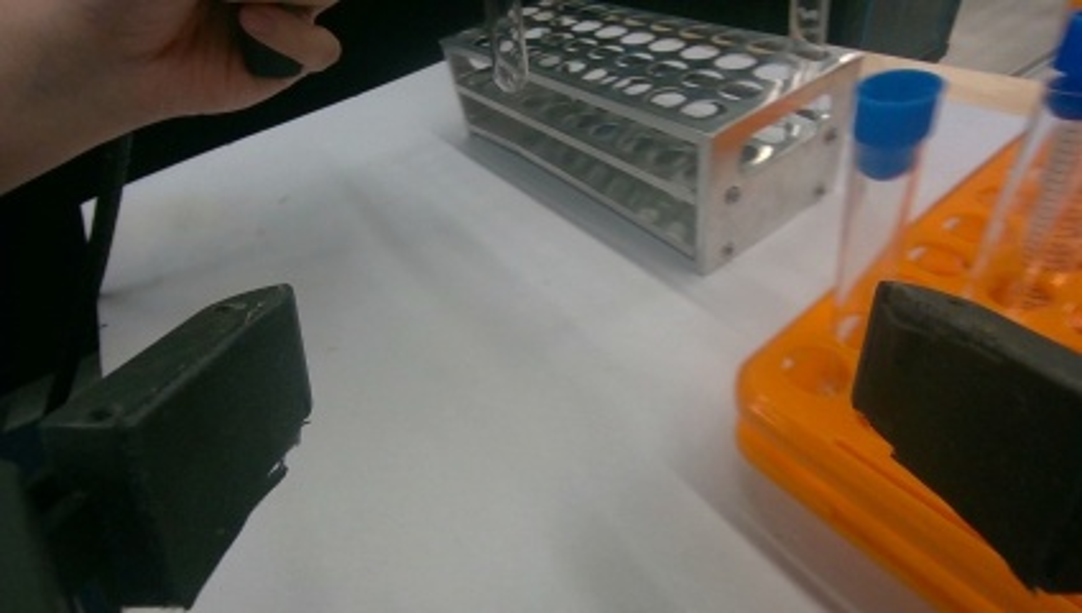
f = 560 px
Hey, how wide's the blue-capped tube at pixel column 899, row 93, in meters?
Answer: 0.015 meters
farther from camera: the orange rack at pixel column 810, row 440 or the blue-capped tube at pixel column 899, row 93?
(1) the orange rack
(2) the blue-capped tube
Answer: 1
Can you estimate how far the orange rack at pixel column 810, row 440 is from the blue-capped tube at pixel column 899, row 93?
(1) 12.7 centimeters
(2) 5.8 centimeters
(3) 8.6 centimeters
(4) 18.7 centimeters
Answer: 3
